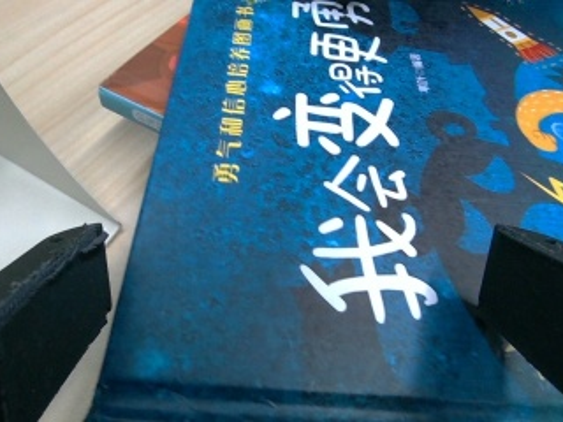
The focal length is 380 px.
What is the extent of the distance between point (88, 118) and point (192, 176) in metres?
0.110

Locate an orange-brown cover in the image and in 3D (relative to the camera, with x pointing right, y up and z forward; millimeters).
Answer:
(141, 87), at (-51, 45, 137)

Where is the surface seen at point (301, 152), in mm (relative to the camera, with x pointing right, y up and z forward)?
(5, 16, 105)

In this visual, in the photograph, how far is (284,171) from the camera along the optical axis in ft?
0.331

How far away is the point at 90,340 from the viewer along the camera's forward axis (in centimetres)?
7.8

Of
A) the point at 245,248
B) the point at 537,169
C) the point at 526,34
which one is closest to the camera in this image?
the point at 245,248

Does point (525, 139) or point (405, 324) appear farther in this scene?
point (525, 139)

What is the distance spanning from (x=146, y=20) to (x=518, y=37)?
0.190m

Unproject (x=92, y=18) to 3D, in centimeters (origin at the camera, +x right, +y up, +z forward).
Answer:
(-11.0, 11.2, 21.4)

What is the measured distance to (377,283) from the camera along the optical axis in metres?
0.087

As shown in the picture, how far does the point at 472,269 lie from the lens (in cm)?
9.2

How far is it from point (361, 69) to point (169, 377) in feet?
0.380

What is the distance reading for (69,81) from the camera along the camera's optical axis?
0.610ft

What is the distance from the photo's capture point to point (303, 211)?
0.095 m

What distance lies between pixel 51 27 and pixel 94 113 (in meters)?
0.075

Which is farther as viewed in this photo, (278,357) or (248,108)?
(248,108)

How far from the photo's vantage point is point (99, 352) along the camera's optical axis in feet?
0.382

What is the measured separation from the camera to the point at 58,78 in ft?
0.612
